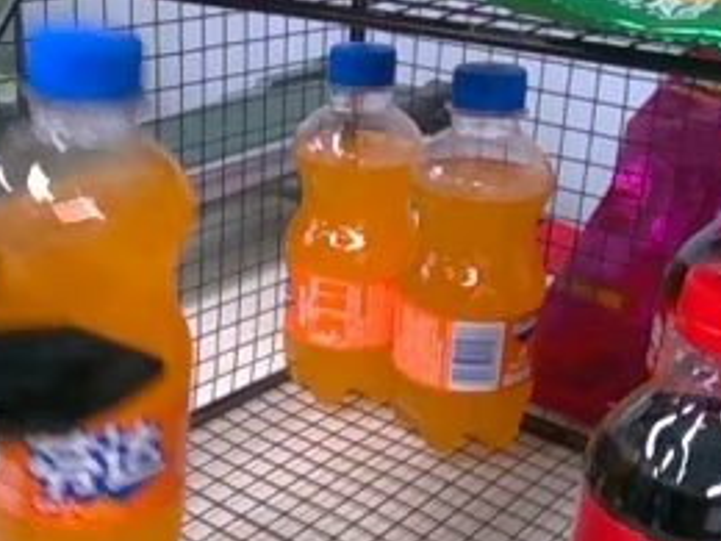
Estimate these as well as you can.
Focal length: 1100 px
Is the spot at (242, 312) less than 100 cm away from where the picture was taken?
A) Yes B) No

A

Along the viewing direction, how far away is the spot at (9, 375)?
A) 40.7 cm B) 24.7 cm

B

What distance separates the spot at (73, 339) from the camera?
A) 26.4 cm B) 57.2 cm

A

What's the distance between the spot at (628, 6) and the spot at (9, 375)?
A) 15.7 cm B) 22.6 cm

A

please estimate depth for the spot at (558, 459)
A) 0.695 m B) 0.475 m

B

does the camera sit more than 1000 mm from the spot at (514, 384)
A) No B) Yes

A

